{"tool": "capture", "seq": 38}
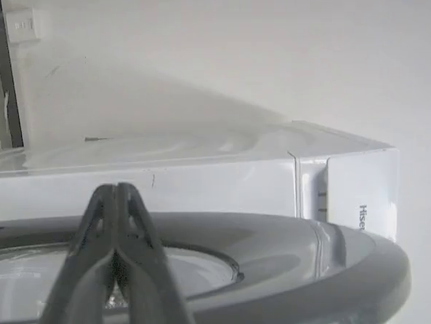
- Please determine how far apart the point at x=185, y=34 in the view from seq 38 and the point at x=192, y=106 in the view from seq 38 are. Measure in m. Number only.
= 0.211
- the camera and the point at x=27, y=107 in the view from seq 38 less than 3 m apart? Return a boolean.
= True
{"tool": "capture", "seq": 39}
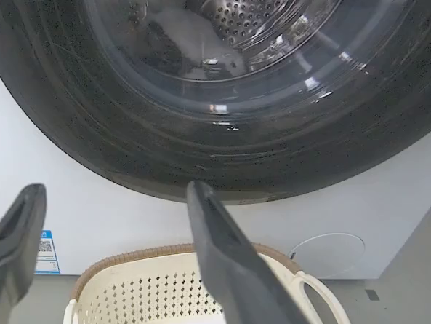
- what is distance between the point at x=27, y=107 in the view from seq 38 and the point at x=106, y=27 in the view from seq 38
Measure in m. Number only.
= 0.356
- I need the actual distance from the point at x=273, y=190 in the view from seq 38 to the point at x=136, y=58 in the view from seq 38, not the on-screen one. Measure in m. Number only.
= 0.665
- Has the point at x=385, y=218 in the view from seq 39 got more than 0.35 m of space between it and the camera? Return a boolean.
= True
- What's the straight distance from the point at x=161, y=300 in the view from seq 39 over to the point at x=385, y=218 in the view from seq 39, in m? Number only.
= 0.336
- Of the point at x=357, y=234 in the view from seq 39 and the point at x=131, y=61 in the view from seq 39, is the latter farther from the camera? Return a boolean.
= False
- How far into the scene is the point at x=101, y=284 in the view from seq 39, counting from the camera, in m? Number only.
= 0.446
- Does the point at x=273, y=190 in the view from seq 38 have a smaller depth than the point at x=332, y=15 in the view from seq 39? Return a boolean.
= False
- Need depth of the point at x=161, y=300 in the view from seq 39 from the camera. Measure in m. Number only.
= 0.522
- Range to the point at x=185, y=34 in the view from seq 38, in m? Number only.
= 1.052
